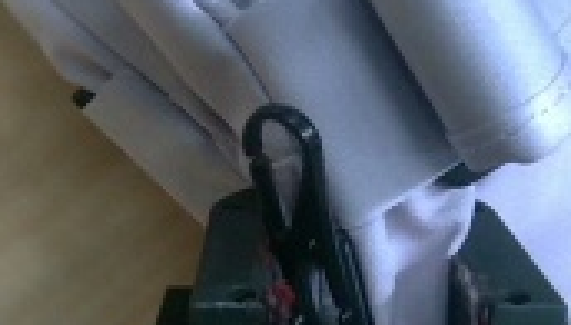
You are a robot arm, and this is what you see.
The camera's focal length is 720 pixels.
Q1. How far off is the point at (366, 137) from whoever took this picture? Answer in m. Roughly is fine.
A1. I'd say 0.08 metres.

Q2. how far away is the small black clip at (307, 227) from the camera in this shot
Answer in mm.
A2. Depth: 86 millimetres.

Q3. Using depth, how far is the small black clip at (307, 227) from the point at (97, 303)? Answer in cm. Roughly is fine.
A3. That's roughly 8 centimetres.

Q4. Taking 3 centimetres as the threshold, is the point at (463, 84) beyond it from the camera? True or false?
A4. True.

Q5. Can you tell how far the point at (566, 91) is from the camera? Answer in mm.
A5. Approximately 77 millimetres.

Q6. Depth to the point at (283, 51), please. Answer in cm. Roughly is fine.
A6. 8 centimetres or so.

